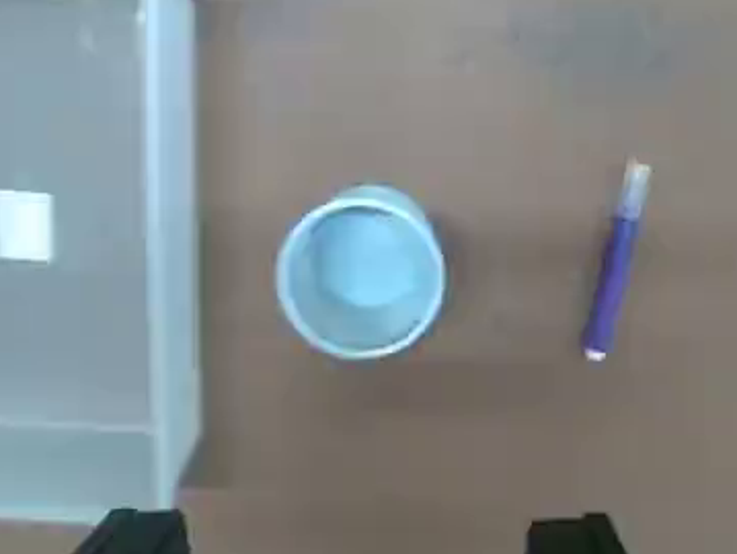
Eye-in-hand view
### Tell me how far into the scene the cup @ (362, 278) sits, measured from the camera. Roughly is fine.
roughly 52 cm

### Tell me how far into the scene the box @ (173, 189) sits, measured from the camera. Roughly is fine.
roughly 46 cm

### Tell me how far into the scene the marker @ (614, 273) sits, measured from the camera. Roughly is fine.
roughly 51 cm

### Tell me how far into the scene the point at (194, 286) sits, measured from the camera. Roughly is fine.
roughly 54 cm

### Tell me how far into the scene the point at (553, 374) sits, measured from the camera. Roughly is fine.
roughly 54 cm

### Tell me how far into the scene the point at (499, 290) sits, measured from the camera. Roughly is fine.
roughly 53 cm

### How far from the cup @ (362, 278) is the marker @ (614, 273)? Roughly is fine.
roughly 16 cm

